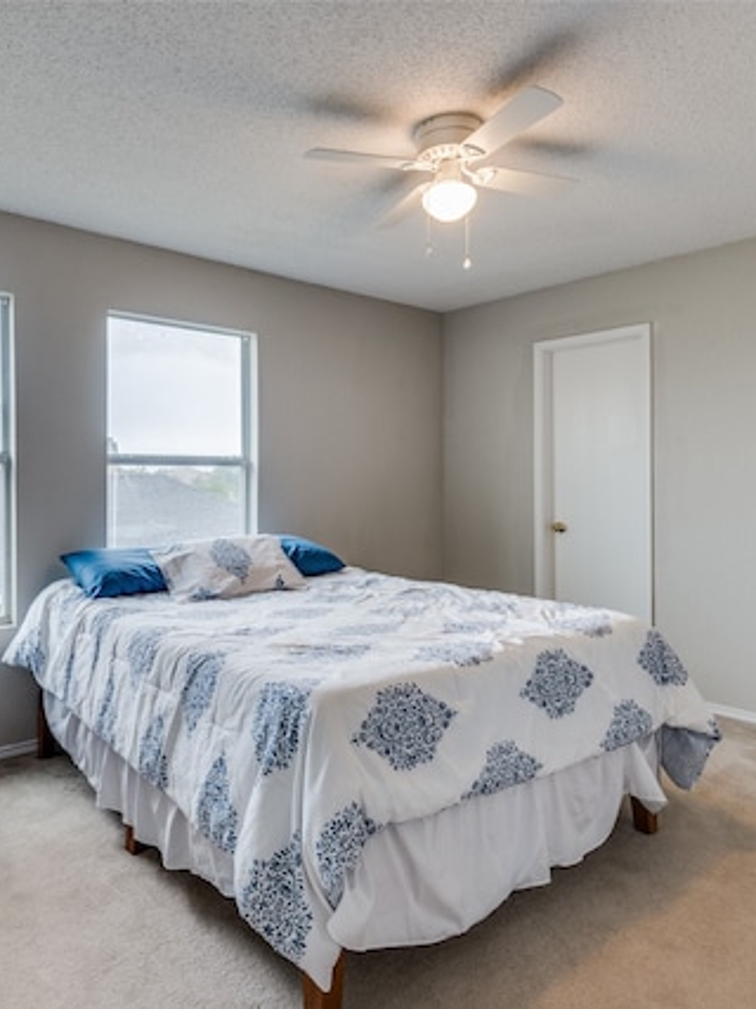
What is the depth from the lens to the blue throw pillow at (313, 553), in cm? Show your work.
Opposite edges: (279, 537), (343, 569)
Actual span across the line of sight ≈ 37.7 cm
Span in pixels = √((343 - 279)² + (569 - 537)²) = 72 px
Focal length ≈ 710 px
Depth = focal length · actual span / span in pixels = 710 · 37.7 / 72 = 371.8 cm
